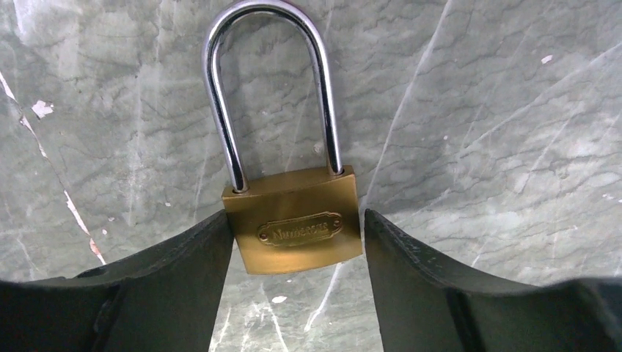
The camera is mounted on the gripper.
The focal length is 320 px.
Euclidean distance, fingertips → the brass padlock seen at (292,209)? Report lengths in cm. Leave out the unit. 1.6
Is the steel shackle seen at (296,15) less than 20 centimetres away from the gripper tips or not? Yes
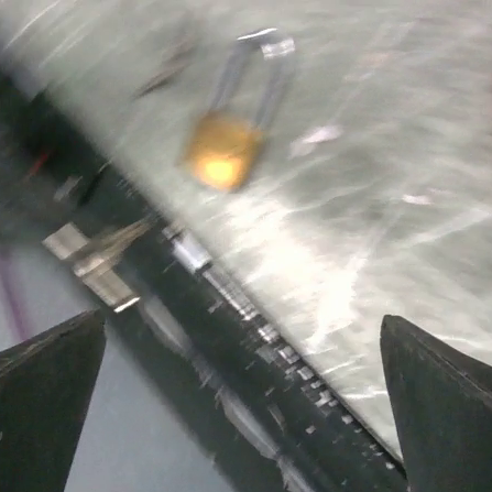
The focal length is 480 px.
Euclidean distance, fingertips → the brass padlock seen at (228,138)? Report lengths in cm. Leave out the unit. 23.4
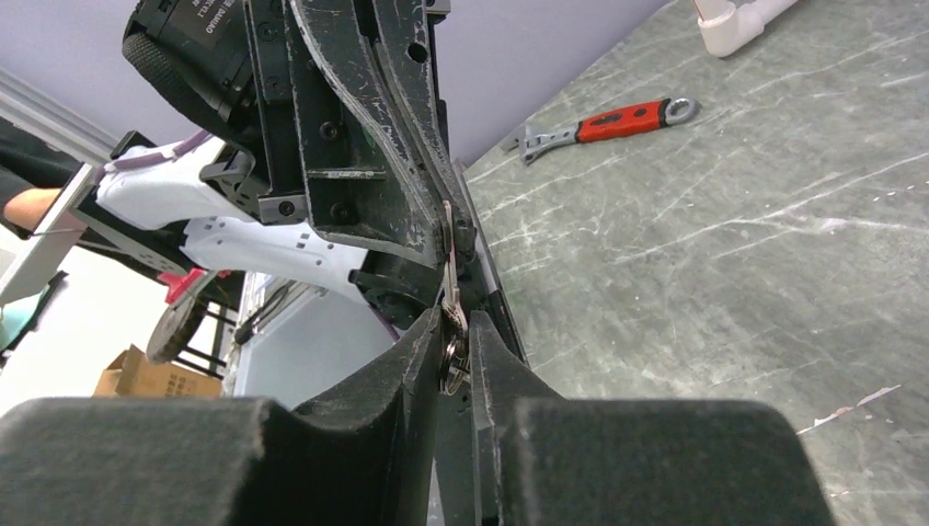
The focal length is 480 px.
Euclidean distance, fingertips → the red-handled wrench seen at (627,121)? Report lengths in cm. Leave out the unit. 43.9
